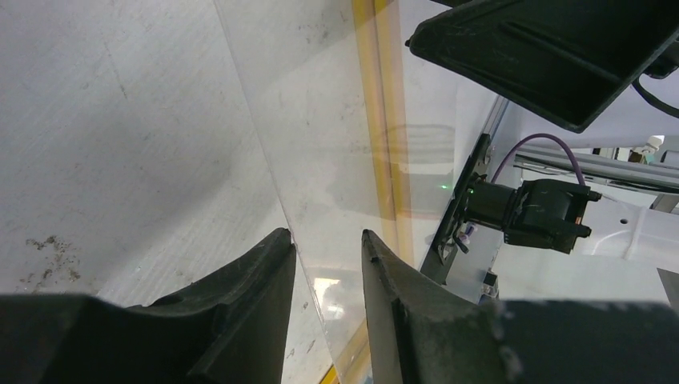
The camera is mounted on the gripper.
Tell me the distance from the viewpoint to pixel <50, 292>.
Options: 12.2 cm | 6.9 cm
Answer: 12.2 cm
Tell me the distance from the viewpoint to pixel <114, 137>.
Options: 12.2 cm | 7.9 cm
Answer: 12.2 cm
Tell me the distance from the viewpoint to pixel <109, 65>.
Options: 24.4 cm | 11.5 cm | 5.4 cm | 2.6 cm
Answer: 11.5 cm
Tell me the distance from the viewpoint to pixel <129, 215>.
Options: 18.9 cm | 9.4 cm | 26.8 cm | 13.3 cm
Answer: 13.3 cm
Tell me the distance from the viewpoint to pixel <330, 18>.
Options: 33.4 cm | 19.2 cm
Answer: 19.2 cm
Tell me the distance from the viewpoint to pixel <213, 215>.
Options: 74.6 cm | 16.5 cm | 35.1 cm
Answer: 16.5 cm
